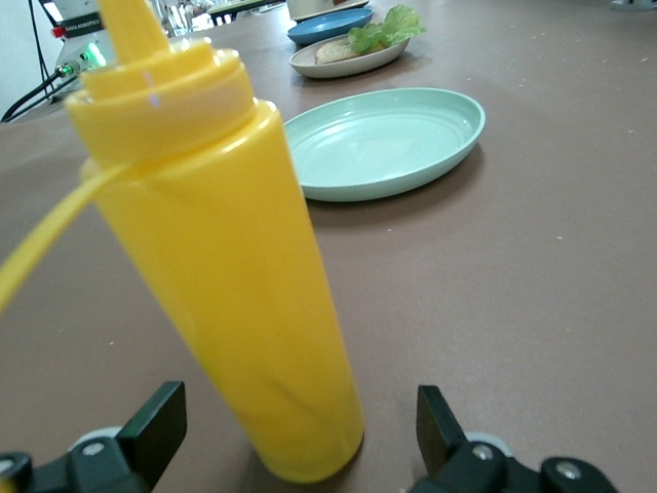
[INFO] nearer to lens (the spot at pixel (326,113) / the spot at pixel (334,422)): The spot at pixel (334,422).
[INFO] the spot at pixel (300,168) vs the spot at pixel (429,35) farther: The spot at pixel (429,35).
[INFO] range the spot at pixel (138,16) to the spot at pixel (102,236): 12.8 inches.
[INFO] range the spot at pixel (300,168) to the spot at pixel (117,93): 11.2 inches.
[INFO] depth difference (the spot at pixel (102,236) farther than the spot at pixel (117,93)): 10.9 inches.
